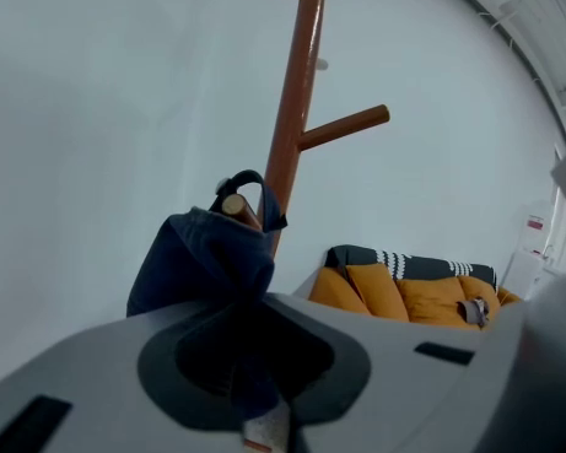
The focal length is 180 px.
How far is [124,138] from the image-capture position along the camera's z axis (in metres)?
0.370

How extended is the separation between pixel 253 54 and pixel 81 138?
0.649m

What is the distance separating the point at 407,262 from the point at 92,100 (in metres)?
1.290

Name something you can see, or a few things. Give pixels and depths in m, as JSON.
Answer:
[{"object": "longer peg", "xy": [343, 124], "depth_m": 0.154}, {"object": "coat stand", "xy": [296, 74], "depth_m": 0.156}]

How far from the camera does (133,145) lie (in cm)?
41.4

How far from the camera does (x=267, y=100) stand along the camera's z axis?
595 millimetres

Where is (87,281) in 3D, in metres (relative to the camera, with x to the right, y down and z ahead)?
(-0.538, 0.179, 0.345)

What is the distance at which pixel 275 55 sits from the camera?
0.542 m

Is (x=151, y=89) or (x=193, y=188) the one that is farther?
(x=193, y=188)

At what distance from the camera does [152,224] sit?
1.970ft

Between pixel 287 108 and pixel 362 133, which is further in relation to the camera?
pixel 362 133

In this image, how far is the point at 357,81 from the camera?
0.621 meters

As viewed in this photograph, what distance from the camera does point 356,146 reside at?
27.76 inches

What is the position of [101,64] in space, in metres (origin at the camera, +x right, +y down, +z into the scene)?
(-0.390, -0.361, 0.195)

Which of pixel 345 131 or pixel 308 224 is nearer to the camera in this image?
pixel 345 131

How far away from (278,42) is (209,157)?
542 millimetres

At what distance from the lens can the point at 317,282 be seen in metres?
0.844

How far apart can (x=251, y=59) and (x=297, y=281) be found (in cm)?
95.9
